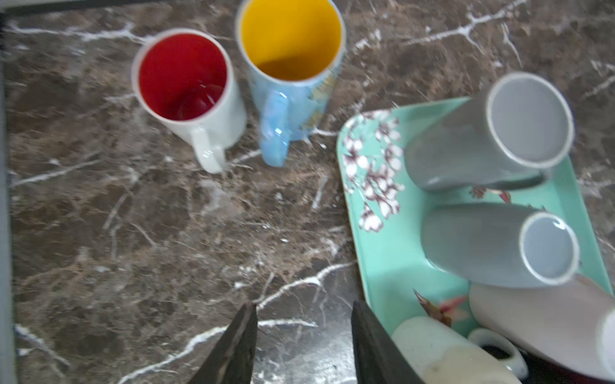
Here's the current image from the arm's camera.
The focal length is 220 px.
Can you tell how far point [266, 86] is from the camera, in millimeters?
165 mm or so.

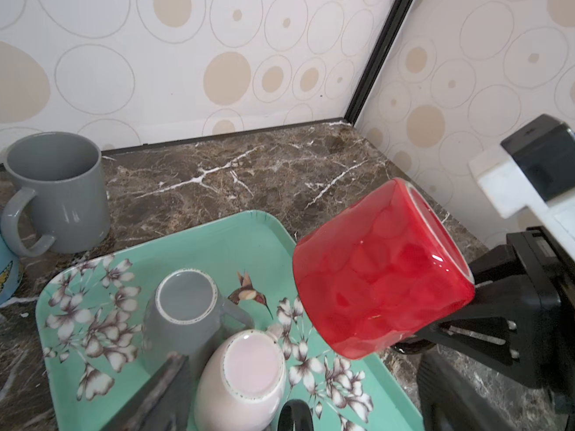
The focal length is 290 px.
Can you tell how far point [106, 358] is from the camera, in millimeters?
315 mm or so.

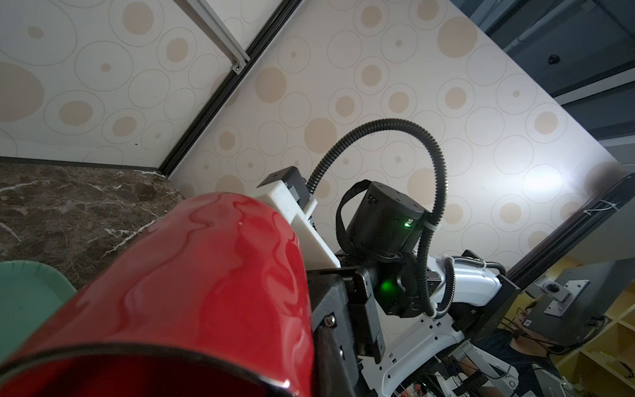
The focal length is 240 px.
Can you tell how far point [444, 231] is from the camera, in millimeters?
756 mm or so.

